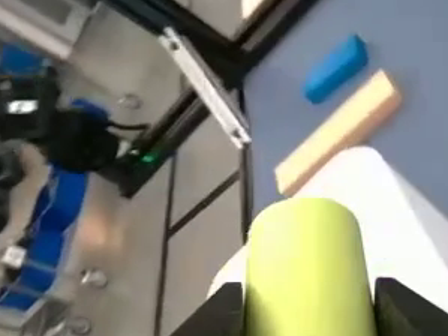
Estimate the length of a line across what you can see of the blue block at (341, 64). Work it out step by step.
Physical size ≈ 6.5 cm
Edge pixels: (305, 97), (365, 44)
Apparent size = √((365 - 305)² + (97 - 44)²) = 80 px
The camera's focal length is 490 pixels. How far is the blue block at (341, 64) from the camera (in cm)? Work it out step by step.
Depth = focal length × physical size / apparent size = 490 × 6.5 / 80 = 39.8 cm
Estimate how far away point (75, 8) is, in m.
4.570
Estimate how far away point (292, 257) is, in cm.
9.9
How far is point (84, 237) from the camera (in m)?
2.641
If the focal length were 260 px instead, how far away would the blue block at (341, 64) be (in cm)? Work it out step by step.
Depth = focal length × physical size / apparent size = 260 × 6.5 / 80 = 21.1 cm
